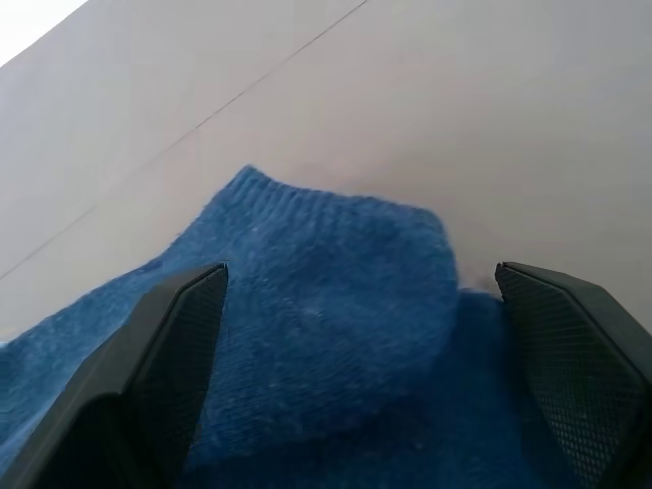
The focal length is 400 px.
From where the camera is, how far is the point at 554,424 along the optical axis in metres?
0.07

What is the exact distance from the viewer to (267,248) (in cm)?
10.7

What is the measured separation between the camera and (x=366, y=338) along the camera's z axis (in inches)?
3.41

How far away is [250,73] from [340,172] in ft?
0.38

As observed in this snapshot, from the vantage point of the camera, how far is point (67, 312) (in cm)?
14.6

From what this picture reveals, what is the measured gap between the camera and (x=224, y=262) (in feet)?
0.38

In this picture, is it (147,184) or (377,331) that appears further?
(147,184)

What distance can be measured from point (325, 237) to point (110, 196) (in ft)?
0.57

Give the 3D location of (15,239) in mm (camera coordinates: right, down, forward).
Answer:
(-195, -4, 250)

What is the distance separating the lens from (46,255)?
0.736 feet

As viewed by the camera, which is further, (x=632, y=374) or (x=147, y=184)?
(x=147, y=184)

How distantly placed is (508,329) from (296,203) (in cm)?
6.3

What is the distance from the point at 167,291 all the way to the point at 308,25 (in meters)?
0.20

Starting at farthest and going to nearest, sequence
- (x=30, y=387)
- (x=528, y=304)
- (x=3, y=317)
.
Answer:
(x=3, y=317) > (x=30, y=387) > (x=528, y=304)

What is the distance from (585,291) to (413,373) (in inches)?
1.42

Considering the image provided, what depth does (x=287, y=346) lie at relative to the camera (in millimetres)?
91

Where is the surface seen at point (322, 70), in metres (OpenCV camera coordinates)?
(-0.002, -0.086, 0.196)

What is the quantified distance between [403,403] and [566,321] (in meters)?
0.04

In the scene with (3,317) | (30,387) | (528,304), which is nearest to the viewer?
(528,304)

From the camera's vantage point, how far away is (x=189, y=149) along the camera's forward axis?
8.36 inches

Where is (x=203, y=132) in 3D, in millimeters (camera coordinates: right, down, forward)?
(-66, -61, 215)

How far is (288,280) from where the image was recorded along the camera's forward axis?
3.96 inches
